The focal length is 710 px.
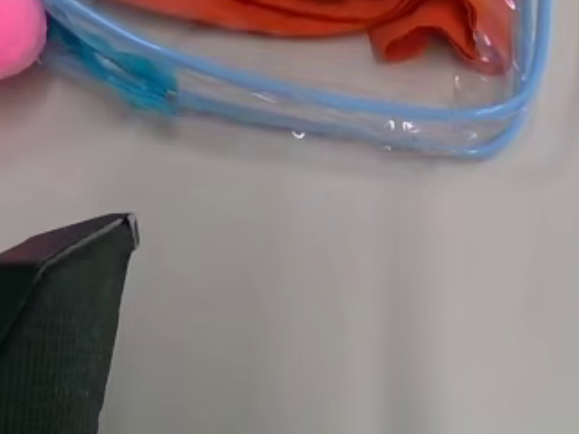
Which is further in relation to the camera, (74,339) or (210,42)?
(210,42)

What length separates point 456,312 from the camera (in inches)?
8.84

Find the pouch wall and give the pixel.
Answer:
(327, 101)

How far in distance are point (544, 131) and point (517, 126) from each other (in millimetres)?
11

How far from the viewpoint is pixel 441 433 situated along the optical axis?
207 mm

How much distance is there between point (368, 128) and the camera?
0.831 feet

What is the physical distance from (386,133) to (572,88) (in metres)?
0.08

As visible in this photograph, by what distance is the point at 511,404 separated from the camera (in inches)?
8.26

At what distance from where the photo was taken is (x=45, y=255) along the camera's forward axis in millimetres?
80

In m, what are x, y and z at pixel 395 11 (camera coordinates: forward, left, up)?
(0.261, -0.040, 0.078)

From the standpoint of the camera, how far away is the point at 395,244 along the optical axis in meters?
0.24

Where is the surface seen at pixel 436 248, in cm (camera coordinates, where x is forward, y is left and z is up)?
(23.6, -4.9, -1.0)

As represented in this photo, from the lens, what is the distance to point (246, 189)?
0.811 feet

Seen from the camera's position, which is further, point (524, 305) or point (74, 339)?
point (524, 305)

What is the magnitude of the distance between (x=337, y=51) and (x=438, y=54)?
0.04 metres

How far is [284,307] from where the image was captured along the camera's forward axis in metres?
0.23

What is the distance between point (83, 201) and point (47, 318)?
17.6 centimetres
